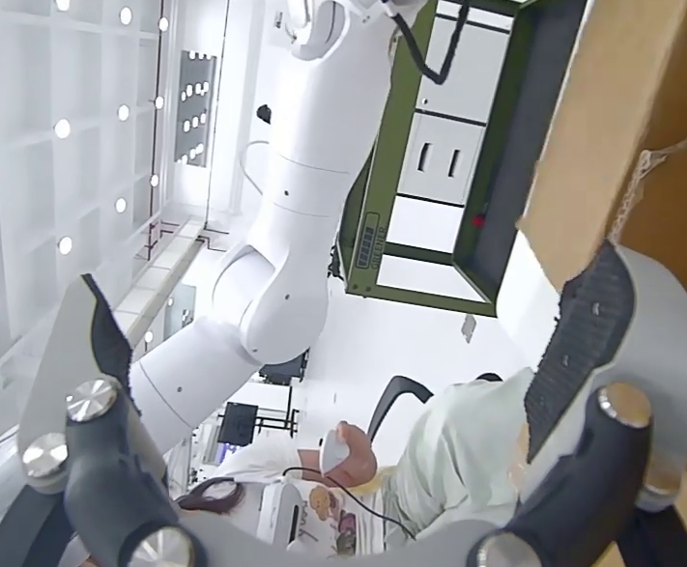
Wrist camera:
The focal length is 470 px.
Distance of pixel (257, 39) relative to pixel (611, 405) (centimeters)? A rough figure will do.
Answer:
about 679 centimetres
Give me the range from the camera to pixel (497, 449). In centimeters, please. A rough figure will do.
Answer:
about 68 centimetres
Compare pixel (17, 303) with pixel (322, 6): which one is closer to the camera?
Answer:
pixel (322, 6)
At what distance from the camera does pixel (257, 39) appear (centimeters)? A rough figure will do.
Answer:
about 589 centimetres
